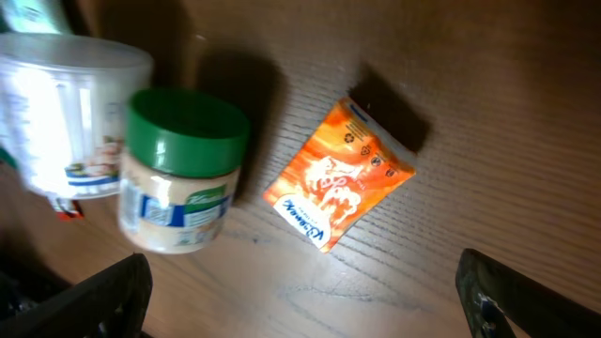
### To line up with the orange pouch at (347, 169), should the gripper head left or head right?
right

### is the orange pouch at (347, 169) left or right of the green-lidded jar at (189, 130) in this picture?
right

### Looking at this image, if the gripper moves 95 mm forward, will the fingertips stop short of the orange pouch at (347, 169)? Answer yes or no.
no

